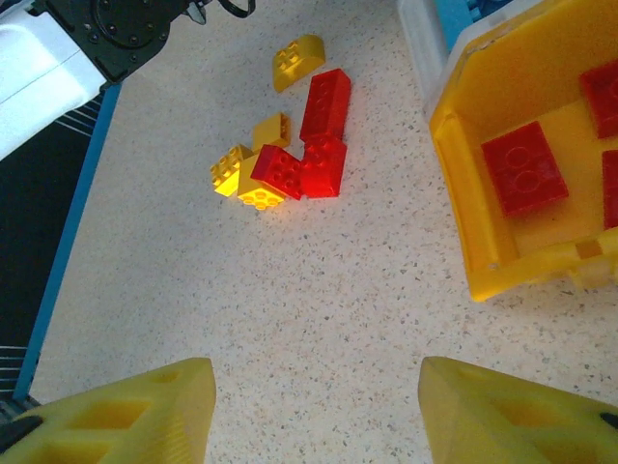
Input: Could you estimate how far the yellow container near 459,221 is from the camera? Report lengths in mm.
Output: 210mm
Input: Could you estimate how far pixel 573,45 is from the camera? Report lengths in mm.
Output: 191mm
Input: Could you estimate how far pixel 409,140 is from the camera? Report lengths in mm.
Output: 291mm
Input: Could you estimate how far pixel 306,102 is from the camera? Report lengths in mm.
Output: 342mm
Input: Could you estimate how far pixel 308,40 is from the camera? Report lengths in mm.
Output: 377mm
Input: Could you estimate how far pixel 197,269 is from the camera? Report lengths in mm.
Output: 414mm
